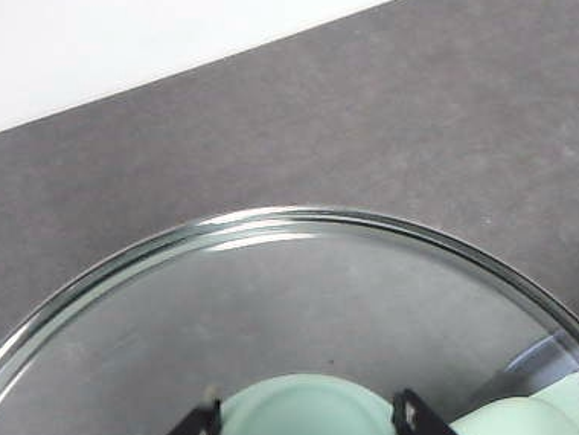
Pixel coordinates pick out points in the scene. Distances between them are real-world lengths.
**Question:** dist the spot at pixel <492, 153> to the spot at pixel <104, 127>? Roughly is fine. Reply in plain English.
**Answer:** Approximately 30 cm.

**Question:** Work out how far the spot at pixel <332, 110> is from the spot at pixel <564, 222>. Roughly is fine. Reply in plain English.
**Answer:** Somewhere around 20 cm.

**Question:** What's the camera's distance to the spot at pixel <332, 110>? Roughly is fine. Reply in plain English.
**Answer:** The spot at pixel <332, 110> sits about 56 cm away.

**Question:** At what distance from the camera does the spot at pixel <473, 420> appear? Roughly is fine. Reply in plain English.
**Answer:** Around 31 cm.

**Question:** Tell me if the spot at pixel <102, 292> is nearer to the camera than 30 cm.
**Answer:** yes

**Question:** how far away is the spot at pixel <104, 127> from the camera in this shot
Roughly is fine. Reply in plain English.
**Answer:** It's roughly 55 cm from the lens.

